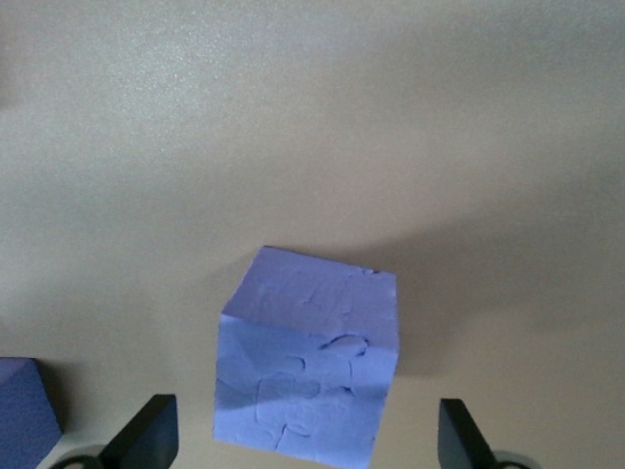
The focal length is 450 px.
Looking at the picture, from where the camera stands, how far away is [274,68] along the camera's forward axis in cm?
17.3

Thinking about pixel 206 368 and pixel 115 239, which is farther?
pixel 206 368

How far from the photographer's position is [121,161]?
197 millimetres

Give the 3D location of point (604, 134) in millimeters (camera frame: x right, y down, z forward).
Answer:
(111, -38, 163)

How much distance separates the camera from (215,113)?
18.3cm

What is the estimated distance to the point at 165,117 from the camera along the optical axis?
0.612 ft

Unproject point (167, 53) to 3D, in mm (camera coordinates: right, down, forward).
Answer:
(-56, -70, 177)

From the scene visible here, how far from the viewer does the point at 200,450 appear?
0.26 m

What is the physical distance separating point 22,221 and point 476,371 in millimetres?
229

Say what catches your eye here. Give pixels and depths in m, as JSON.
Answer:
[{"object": "purple block", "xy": [308, 356], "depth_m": 0.146}]

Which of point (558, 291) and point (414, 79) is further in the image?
point (558, 291)

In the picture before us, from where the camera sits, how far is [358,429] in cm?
15.4

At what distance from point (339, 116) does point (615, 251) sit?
12.8cm

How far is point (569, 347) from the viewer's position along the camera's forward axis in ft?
0.65

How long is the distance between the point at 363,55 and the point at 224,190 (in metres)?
0.08

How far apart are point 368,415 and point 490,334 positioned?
8.3 cm

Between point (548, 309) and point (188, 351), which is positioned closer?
point (548, 309)

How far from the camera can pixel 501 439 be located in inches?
8.78
